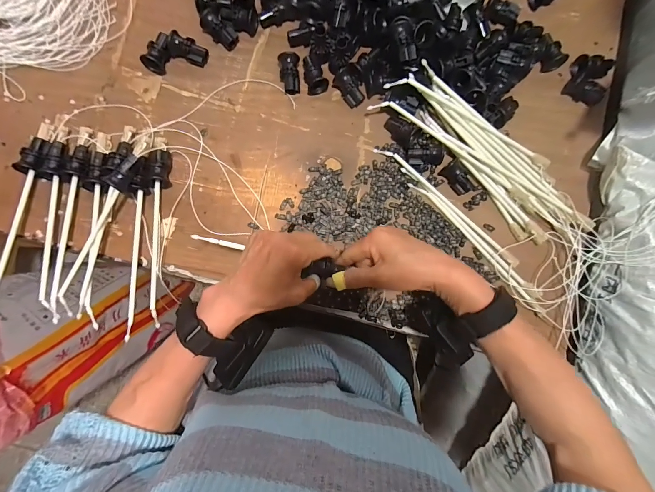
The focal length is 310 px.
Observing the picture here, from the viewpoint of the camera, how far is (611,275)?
1.335ft

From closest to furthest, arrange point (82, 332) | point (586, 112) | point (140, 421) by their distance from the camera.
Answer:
point (140, 421) < point (586, 112) < point (82, 332)

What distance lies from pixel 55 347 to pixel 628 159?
3.151ft

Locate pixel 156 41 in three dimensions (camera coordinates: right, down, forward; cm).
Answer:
(-22.6, -27.1, 41.7)

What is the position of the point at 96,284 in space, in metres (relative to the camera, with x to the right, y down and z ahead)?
(-0.525, 0.086, 0.713)

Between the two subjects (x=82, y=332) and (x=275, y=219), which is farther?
(x=82, y=332)

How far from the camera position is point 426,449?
0.23 metres

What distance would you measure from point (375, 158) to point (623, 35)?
403 millimetres

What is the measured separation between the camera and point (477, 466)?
60.7 centimetres

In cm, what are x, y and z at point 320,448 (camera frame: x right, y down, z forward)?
(-0.5, 14.1, 21.9)

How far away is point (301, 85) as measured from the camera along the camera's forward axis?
17.32 inches

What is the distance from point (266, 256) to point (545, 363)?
271mm

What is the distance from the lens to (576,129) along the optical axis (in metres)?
0.45

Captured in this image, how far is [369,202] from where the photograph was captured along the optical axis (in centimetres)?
43.0

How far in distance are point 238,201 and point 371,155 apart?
19.4cm

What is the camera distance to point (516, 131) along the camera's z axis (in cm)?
44.4

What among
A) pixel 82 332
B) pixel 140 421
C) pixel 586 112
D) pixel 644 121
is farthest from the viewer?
pixel 82 332

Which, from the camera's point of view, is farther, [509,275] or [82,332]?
[82,332]

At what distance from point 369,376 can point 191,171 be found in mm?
355

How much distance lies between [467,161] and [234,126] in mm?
324

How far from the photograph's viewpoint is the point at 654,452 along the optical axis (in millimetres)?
392

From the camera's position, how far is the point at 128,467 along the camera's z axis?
243mm

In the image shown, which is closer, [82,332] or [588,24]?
[588,24]
